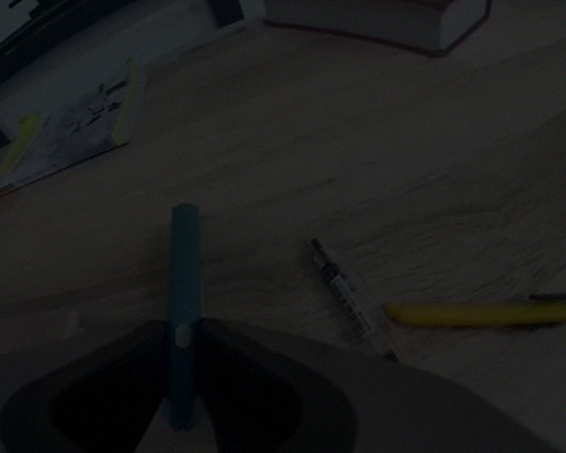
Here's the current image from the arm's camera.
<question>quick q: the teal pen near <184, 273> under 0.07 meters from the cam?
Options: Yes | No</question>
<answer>No</answer>
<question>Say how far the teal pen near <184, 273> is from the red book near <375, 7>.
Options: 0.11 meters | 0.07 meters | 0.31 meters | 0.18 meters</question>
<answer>0.31 meters</answer>
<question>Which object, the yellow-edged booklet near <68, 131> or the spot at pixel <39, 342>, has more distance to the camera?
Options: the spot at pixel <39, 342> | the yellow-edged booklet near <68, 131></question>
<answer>the yellow-edged booklet near <68, 131></answer>
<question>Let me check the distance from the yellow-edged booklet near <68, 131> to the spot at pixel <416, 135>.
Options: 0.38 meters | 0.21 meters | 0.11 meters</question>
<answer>0.38 meters</answer>
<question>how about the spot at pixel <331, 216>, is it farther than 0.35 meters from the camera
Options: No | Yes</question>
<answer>No</answer>
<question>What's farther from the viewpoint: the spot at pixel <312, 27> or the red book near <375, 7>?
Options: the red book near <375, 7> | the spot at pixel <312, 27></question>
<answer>the spot at pixel <312, 27></answer>
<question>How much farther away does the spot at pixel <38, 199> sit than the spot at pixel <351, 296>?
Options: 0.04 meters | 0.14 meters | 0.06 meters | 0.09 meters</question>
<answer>0.09 meters</answer>
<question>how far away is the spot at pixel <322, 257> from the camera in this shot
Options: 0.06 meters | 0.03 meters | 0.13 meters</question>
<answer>0.13 meters</answer>
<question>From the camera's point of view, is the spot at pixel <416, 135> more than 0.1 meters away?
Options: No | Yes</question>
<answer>Yes</answer>
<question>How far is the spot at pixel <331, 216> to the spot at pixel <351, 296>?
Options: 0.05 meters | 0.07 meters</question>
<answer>0.05 meters</answer>
